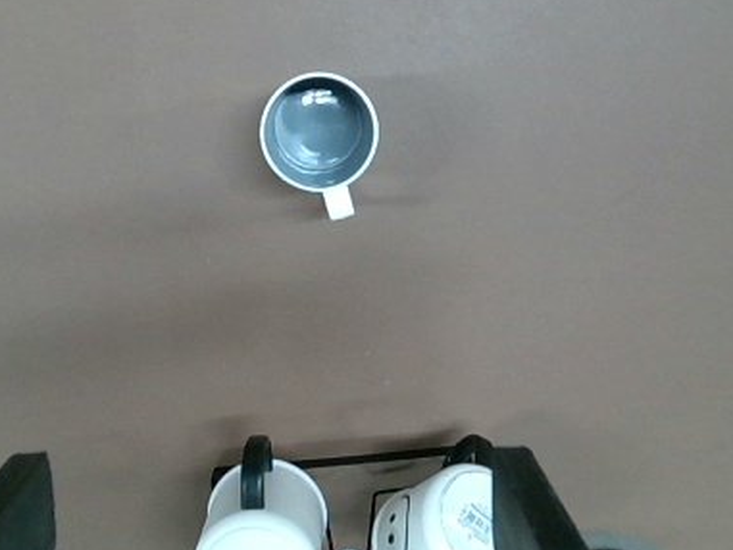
Move the end effector until it points at the cup seen at [260, 545] — how far in each direction, sideways and vertical (centimeters)?
To center the cup seen at [260, 545] on the tool axis, the gripper moves 2.8 cm to the left and 22.1 cm down.
